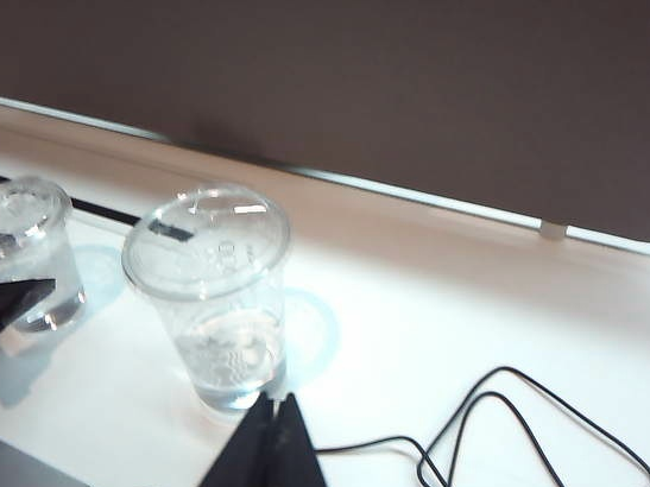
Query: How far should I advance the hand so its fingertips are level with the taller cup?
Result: 15.3 cm or so.
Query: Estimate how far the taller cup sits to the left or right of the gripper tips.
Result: 5.5 cm to the left.
